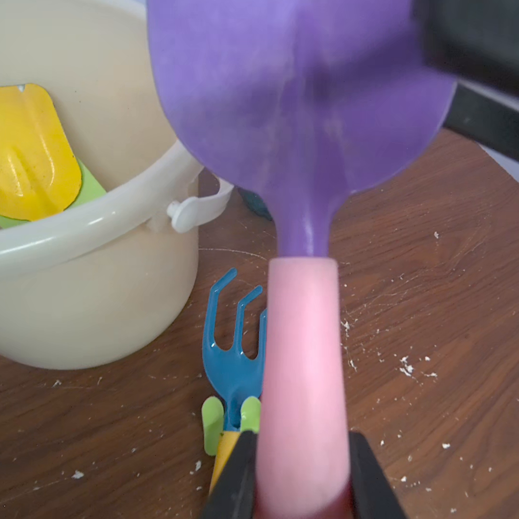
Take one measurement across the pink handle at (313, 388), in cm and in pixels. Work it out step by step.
Physical size ≈ 1.8 cm
Opposite edges: (263, 388), (343, 388)
Size in pixels = 343 - 263 = 80 px
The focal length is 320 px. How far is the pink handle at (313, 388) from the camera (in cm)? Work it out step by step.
Distance = focal length × physical size / size in pixels = 320 × 1.8 / 80 = 7.2 cm
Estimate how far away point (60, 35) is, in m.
0.23
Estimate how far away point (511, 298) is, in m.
0.38
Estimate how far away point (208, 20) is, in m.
0.08
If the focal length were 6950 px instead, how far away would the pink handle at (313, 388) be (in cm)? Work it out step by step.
Distance = focal length × physical size / size in pixels = 6950 × 1.8 / 80 = 156.4 cm
